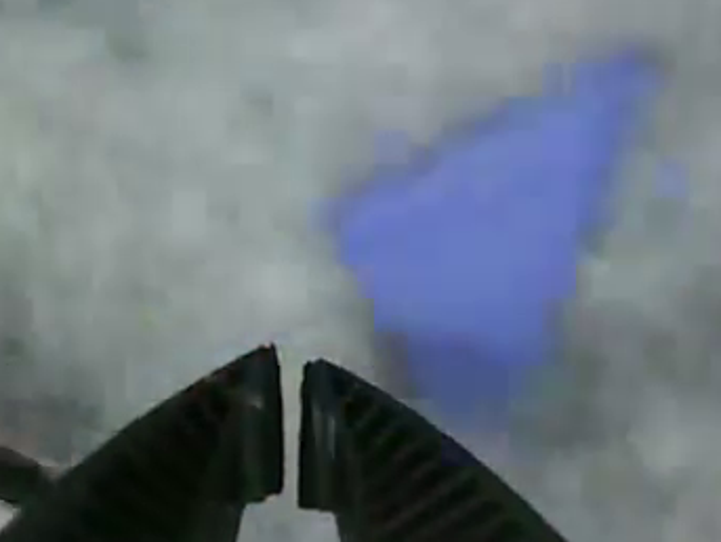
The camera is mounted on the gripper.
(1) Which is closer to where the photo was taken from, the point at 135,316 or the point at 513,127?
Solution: The point at 513,127 sits closer.
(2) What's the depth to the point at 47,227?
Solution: Maybe 141 mm.
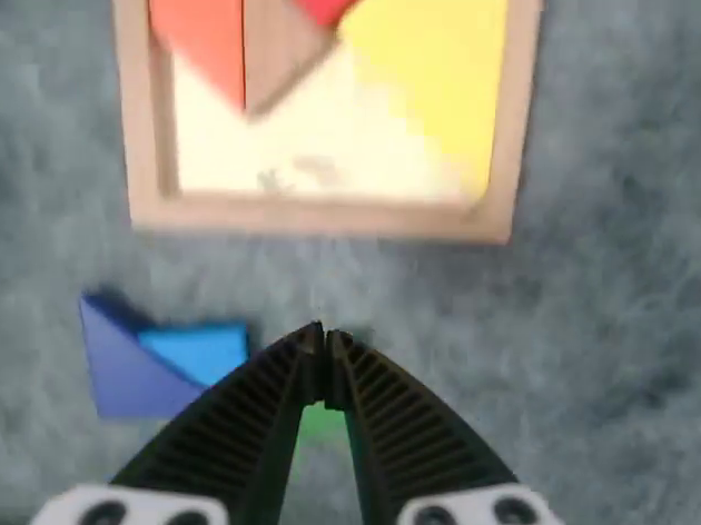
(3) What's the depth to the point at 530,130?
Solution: Maybe 162 mm.
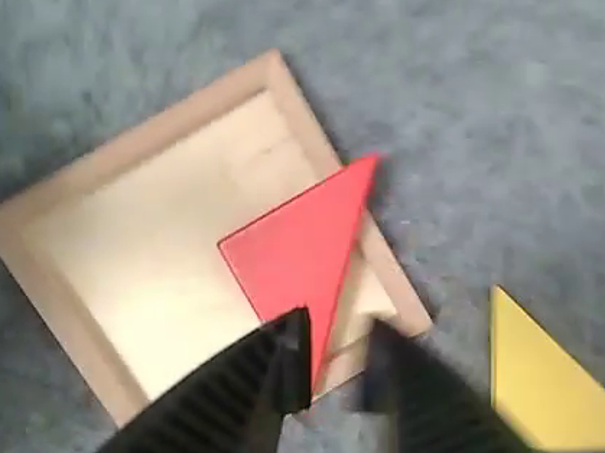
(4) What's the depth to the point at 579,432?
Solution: Maybe 256 mm.
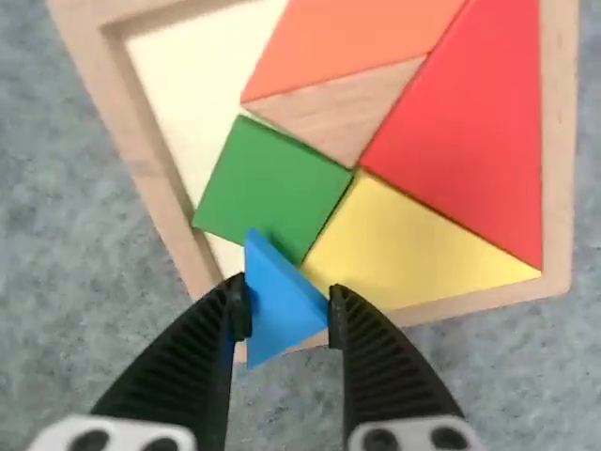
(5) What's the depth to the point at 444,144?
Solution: Maybe 118 mm.
